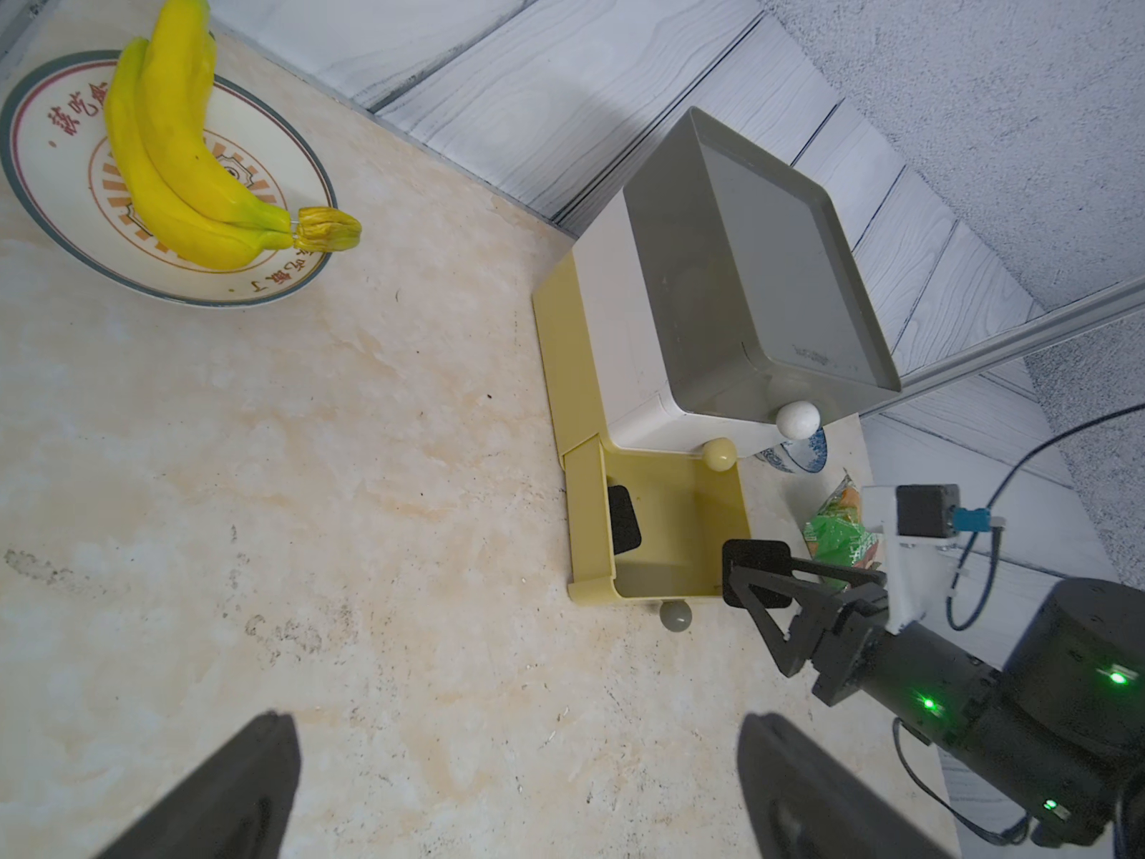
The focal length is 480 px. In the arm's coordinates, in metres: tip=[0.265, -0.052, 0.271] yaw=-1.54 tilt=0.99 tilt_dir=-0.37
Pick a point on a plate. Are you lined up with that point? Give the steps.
Plate: at (55, 147)
Where the gripper would land if it went straight down: (292, 692)
Offset right in the picture ≈ -0.200 m
Offset up in the picture ≈ 0.306 m
Picture right, in the arm's axes = (cos(yaw), sin(yaw)) = (cos(-1.54), sin(-1.54)) = (0.031, -1.000)
Picture up, in the arm's axes = (-sin(yaw), cos(yaw)) = (1.000, 0.031)
Move = offset right * picture right + offset up * picture up = -0.200 * (0.031, -1.000) + 0.306 * (1.000, 0.031) = (0.300, 0.209) m
Goal = tip + move = (0.265, -0.052) + (0.300, 0.209) = (0.565, 0.157) m
Distance to move = sqrt(0.300^2 + 0.209^2) = 0.366 m
Lined up (within 0.02 m)? 0.366 >= 0.02, so no
